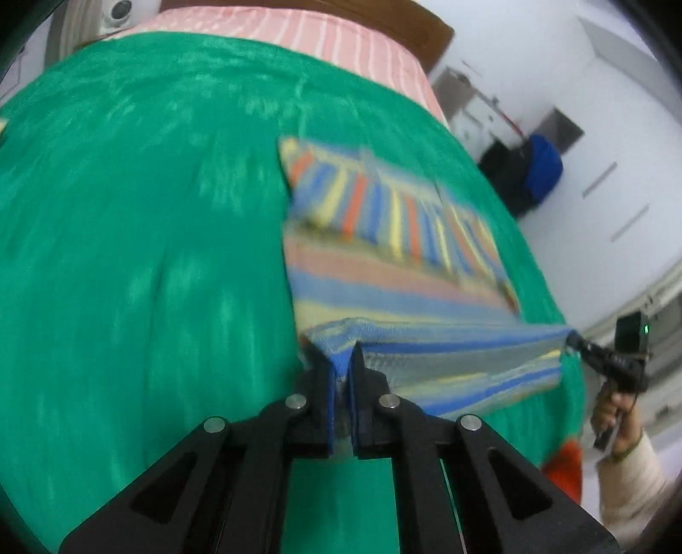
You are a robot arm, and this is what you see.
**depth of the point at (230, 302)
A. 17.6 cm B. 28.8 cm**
A

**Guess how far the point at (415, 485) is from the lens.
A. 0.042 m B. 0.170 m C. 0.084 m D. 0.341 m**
A

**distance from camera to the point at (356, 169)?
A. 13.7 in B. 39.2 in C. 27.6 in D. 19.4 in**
A

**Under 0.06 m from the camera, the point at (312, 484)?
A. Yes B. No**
B

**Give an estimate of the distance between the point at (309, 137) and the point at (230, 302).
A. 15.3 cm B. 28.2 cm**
B

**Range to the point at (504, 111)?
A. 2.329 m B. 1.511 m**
B

